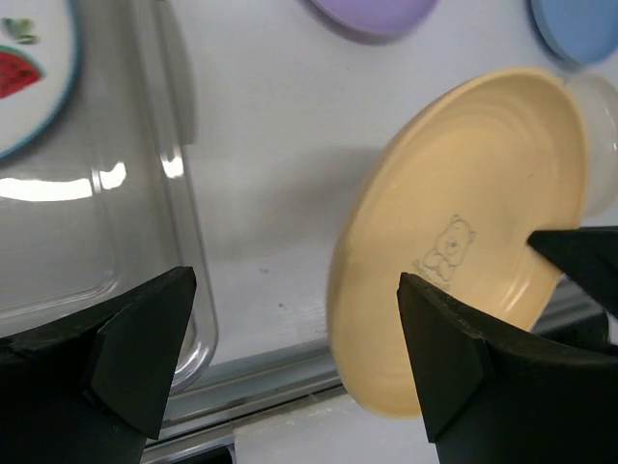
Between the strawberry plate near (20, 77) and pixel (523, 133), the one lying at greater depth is the strawberry plate near (20, 77).
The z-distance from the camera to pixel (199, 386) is 36 cm.
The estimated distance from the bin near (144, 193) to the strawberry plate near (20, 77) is 12 cm.
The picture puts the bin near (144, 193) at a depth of 32 cm.
